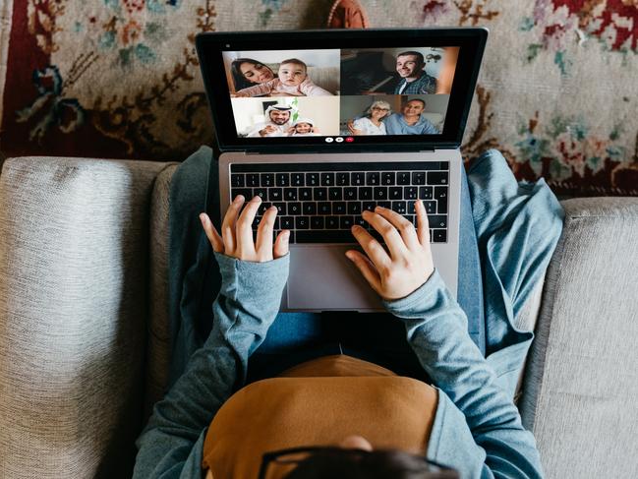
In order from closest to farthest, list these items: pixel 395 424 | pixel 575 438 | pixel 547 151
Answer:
1. pixel 395 424
2. pixel 575 438
3. pixel 547 151

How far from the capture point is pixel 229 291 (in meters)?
0.85

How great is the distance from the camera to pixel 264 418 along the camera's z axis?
2.12 feet

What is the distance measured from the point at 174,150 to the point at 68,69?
319mm

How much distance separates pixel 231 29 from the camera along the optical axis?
1216 millimetres

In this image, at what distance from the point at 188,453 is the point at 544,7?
1.16m

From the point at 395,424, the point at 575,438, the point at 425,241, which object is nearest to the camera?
the point at 395,424

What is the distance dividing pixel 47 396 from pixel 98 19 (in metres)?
0.86

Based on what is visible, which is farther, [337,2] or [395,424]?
[337,2]

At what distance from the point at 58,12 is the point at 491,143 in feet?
3.50

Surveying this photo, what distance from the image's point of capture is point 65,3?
124 centimetres

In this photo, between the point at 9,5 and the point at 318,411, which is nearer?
the point at 318,411

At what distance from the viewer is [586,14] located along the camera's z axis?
3.86 feet

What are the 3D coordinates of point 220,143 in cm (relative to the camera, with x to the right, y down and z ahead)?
(-17, -16, 89)

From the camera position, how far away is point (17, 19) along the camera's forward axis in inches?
49.5

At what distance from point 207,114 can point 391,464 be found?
96cm

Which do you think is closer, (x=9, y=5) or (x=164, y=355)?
(x=164, y=355)

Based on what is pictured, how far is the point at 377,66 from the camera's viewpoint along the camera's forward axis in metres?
0.79

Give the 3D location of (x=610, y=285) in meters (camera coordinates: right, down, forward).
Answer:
(0.51, 0.08, 0.92)

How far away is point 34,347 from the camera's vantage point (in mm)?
880

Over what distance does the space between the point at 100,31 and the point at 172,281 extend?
67 centimetres

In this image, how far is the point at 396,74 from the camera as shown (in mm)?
801

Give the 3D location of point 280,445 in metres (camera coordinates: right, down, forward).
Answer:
(-0.04, 0.24, 0.60)
